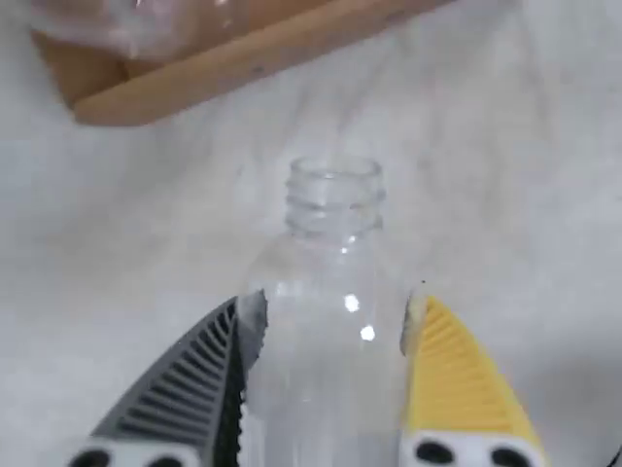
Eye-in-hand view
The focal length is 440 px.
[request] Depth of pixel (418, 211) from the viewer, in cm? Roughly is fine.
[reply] 18 centimetres
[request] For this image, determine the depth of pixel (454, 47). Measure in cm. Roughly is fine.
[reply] 17 centimetres
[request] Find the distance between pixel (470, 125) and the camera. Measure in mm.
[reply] 177 millimetres
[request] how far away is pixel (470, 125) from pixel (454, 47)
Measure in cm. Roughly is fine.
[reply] 3 centimetres
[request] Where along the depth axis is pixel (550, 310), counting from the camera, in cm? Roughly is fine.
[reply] 19 centimetres
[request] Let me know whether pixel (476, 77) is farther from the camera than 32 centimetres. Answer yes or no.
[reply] no
